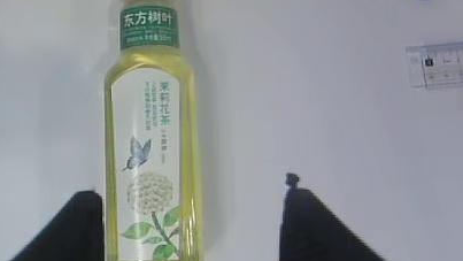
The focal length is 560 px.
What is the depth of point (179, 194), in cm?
35.1
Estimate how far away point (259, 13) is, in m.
0.428
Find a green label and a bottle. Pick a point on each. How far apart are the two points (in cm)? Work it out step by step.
Green label: at (148, 25), depth: about 38.0 cm
Bottle: at (153, 164), depth: about 35.3 cm
Offset across the image: about 9.0 cm
Depth offset = 38.0 - 35.3 = 2.7 cm
Distance = sqrt(offset across the image^2 + depth offset^2) = sqrt(9.0^2 + 2.7^2) = 9.4 cm
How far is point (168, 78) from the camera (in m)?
0.364
